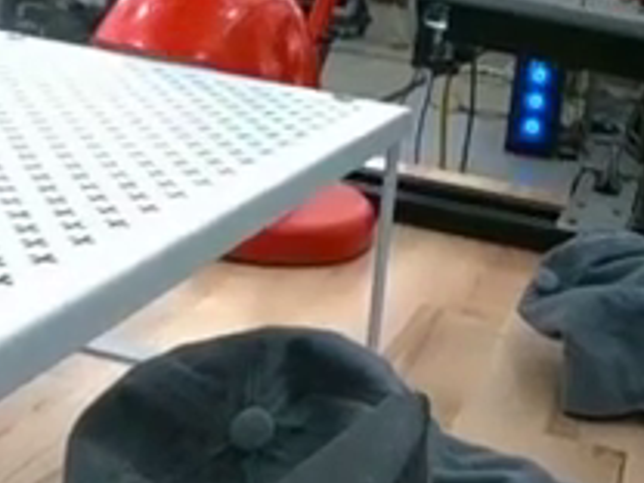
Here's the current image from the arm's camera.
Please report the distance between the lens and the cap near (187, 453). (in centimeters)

About 40.4 cm from the camera.

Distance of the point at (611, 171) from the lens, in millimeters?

Somewhere near 850 mm.

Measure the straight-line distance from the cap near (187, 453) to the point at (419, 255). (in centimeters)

approx 37.0 cm

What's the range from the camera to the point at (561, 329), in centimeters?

It's roughly 55.0 cm from the lens.

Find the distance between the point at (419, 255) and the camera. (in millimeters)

The depth is 745 mm.

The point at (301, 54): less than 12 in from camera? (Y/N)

N

